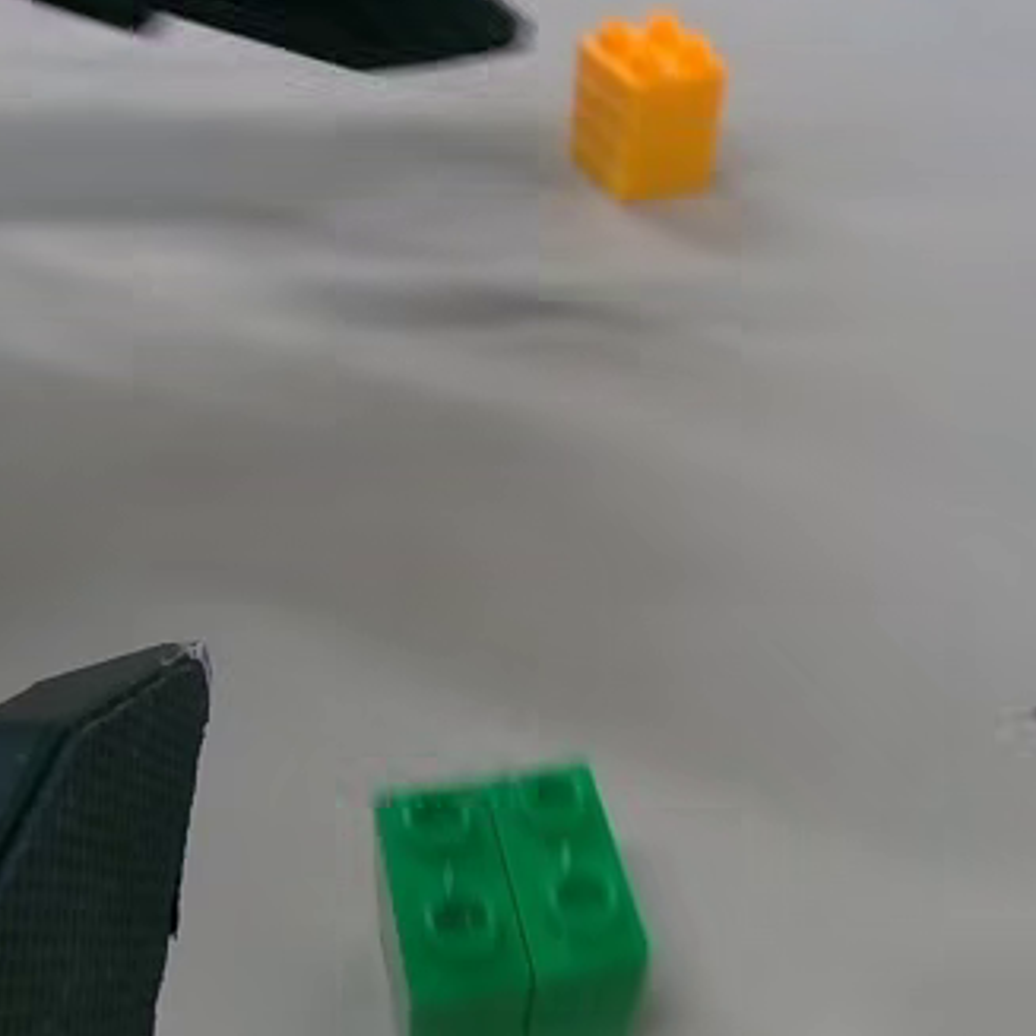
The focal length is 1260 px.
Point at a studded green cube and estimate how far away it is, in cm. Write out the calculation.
Pixel: (514, 933)
Endpoints: (388, 954), (635, 911)
Size in pixels = sqrt((635 - 388)^2 + (954 - 911)^2) = 251 px
Physical size ≈ 3.2 cm
Depth = focal length * physical size / size in pixels = 1260 * 3.2 / 251 = 16.1 cm
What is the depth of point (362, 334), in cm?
29.7
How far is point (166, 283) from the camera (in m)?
0.308
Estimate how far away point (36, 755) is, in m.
0.072
